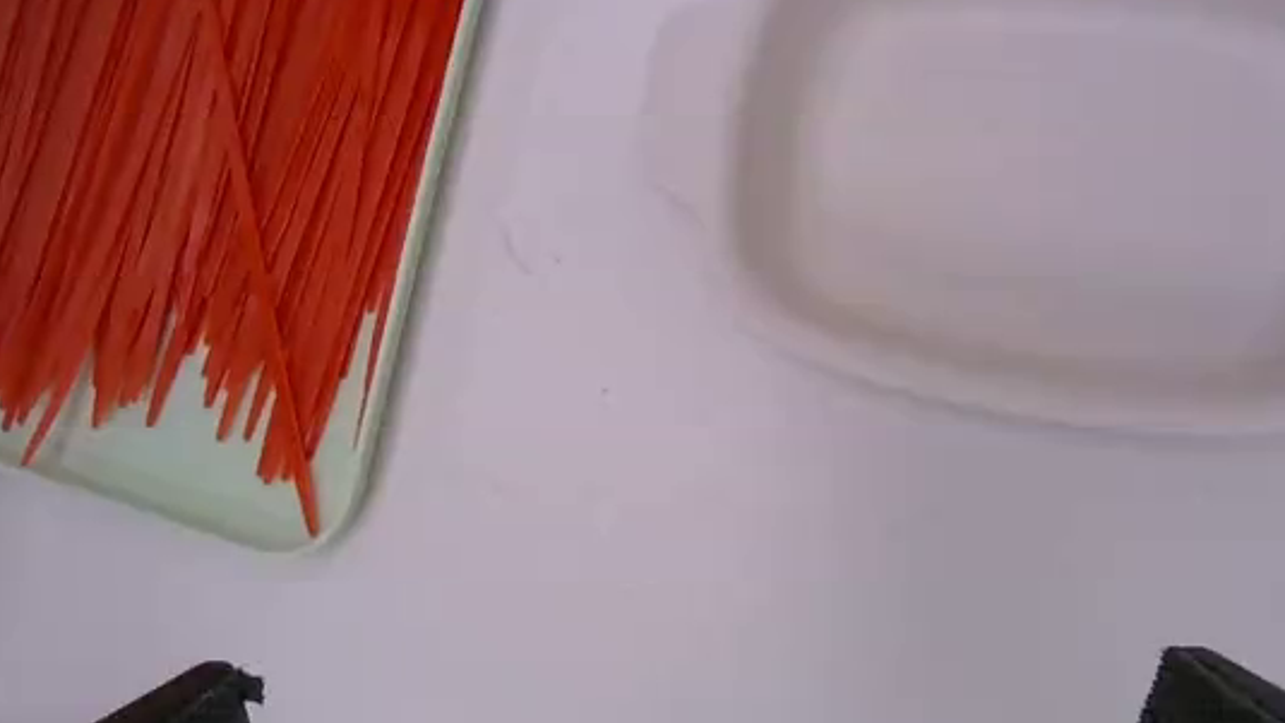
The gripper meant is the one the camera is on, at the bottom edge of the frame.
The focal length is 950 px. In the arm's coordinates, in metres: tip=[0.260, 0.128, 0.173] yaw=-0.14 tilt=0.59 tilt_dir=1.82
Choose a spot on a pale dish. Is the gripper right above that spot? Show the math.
Pale dish: pixel (1079, 140)
Going straight down, the gripper lands at: (871, 533)
Gap right in the image ≈ 0.066 m
Gap up in the image ≈ 0.118 m
Image right, in the arm's axes = (cos(yaw), sin(yaw)) = (cos(-0.14), sin(-0.14)) = (0.990, -0.140)
Image up, in the arm's axes = (-sin(yaw), cos(yaw)) = (0.140, 0.990)
Move = gap right × image right + gap up × image up = 0.066 × (0.990, -0.140) + 0.118 × (0.140, 0.990) = (0.082, 0.108) m
New position = tip + move = (0.260, 0.128) + (0.082, 0.108) = (0.342, 0.236) m
Distance to move = √(0.082² + 0.108²) = 0.136 m
Lined up (within 0.02 m)? 0.136 ≥ 0.02, so no
